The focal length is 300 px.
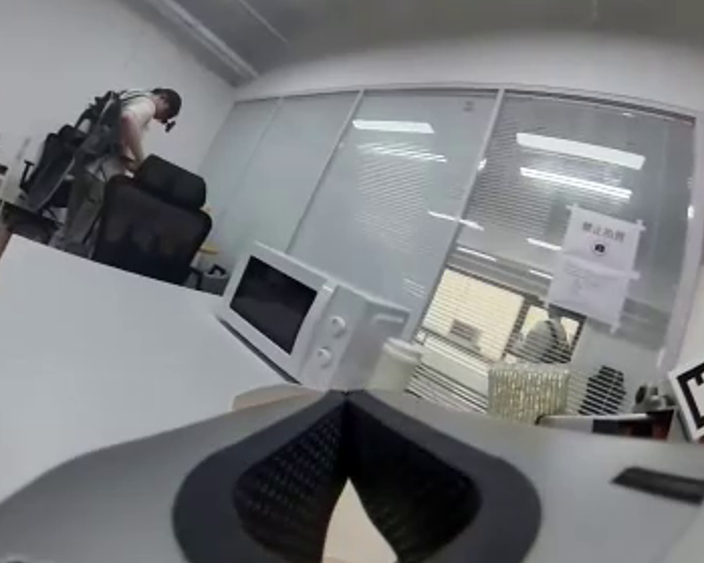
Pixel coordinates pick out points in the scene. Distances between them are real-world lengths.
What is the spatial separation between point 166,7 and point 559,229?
12.599ft

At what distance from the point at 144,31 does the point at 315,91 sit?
216.7 cm

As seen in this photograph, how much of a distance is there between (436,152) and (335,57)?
5.258 feet

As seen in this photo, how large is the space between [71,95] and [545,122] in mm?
3947

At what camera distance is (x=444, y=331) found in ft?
4.693

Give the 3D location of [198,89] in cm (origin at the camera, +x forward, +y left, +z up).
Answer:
(288.7, 180.5, 222.8)

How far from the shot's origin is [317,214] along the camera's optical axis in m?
2.000

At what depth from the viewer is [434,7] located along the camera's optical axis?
1.868 m

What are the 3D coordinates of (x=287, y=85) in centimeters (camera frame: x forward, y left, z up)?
(260.2, 63.4, 194.2)

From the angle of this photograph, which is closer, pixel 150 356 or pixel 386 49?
pixel 150 356

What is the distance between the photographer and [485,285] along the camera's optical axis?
54.22 inches

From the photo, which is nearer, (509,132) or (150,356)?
(150,356)

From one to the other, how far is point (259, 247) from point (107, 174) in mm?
1386

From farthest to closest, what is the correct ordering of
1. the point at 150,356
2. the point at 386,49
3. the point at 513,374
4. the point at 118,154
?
the point at 386,49 → the point at 118,154 → the point at 150,356 → the point at 513,374

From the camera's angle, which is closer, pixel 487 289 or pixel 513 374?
pixel 513 374

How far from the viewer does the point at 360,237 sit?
1783mm

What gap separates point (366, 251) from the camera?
1737 millimetres

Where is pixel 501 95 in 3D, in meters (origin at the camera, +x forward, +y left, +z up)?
(1.472, -0.882, 1.050)

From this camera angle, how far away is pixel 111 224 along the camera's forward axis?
1.030 metres

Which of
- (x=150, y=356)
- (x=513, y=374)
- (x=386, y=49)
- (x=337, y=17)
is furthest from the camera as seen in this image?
(x=337, y=17)

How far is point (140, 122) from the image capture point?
4.389ft

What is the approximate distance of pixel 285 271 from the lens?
2.478ft

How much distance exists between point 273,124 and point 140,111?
4.731 feet
